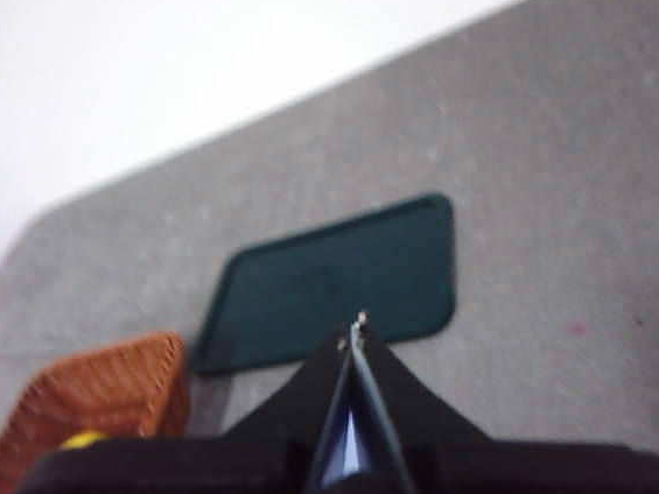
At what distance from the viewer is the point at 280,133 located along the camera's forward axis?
780mm

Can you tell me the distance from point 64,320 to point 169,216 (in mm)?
197

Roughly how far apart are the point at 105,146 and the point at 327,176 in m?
0.514

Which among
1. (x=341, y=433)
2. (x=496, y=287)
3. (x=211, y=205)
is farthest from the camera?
(x=211, y=205)

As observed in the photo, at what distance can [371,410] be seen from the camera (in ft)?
0.321

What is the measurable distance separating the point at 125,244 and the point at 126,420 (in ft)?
1.121

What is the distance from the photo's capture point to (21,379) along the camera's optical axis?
27.02 inches

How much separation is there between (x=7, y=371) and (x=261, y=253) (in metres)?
0.404

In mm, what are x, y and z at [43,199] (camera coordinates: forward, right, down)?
(1062, -560, -93)

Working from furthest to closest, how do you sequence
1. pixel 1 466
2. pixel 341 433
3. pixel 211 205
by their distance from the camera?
pixel 211 205 → pixel 1 466 → pixel 341 433

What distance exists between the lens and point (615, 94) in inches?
18.84

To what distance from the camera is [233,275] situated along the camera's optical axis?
589 millimetres

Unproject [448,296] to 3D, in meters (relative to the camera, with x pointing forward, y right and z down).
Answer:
(0.419, 0.096, 0.040)

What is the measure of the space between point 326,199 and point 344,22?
0.999 ft

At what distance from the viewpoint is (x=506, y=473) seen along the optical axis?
5.4 centimetres

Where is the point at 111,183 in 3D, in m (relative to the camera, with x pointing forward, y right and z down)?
(0.998, -0.405, -0.119)

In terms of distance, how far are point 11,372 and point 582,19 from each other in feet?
2.724

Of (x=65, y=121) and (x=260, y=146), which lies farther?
(x=65, y=121)

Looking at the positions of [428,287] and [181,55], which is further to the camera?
[181,55]

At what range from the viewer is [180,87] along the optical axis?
0.851 metres

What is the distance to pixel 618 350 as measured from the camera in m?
0.333

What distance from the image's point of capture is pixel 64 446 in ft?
1.756
